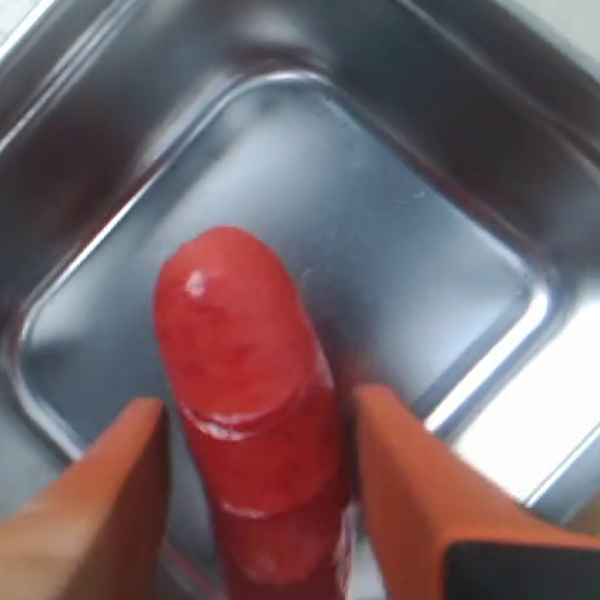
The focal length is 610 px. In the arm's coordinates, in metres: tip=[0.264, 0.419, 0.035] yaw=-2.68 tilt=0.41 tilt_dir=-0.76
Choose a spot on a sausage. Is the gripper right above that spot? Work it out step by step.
Sausage: at (241, 364)
Spot straight below the gripper: (266, 447)
Gap right in the image ≈ -0.002 m
Gap up in the image ≈ 0.018 m
Image right, in the arm's axes = (cos(yaw), sin(yaw)) = (cos(-2.68), sin(-2.68)) = (-0.895, -0.445)
Image up, in the arm's axes = (-sin(yaw), cos(yaw)) = (0.445, -0.895)
Move = gap right × image right + gap up × image up = -0.002 × (-0.895, -0.445) + 0.018 × (0.445, -0.895) = (0.010, -0.015) m
Target = tip + move = (0.264, 0.419) + (0.010, -0.015) = (0.274, 0.404) m
Length of the move = √(0.010² + (-0.015)²) = 0.018 m
Lined up (within 0.02 m)? 0.018 < 0.02, so yes
